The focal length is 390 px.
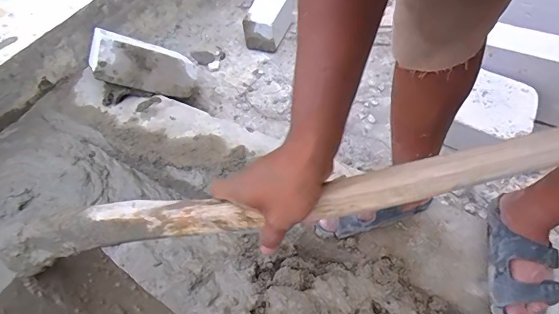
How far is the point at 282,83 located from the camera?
1180 mm

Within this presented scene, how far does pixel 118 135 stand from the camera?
2.933 feet

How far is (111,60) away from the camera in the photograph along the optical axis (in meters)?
0.883

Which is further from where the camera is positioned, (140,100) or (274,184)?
(140,100)

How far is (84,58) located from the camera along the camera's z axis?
1031 millimetres

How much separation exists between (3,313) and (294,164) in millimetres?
369

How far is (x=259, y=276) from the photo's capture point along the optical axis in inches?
28.54

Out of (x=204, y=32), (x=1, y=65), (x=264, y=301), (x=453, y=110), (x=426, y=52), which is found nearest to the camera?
(x=426, y=52)

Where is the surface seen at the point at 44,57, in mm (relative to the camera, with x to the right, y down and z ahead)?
(-569, -242, 916)

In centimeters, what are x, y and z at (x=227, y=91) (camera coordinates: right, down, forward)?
(-15.6, -19.3, 114.3)

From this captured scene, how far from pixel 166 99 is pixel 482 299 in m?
0.803

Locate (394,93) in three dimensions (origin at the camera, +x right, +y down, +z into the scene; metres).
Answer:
(0.180, -0.100, 0.622)

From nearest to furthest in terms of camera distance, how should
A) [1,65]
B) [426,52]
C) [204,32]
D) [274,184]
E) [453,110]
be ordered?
[274,184] → [426,52] → [453,110] → [1,65] → [204,32]

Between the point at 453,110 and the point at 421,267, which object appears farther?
the point at 421,267

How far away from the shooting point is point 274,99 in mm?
1128

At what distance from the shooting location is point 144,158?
2.717 ft

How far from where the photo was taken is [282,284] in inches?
27.18

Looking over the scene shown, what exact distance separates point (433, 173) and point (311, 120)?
0.115 metres

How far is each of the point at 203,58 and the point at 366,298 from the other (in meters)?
0.890

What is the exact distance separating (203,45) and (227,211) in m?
1.034

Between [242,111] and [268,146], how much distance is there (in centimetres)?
25.0

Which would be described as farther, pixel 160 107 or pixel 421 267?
pixel 160 107

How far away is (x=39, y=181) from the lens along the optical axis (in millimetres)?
801
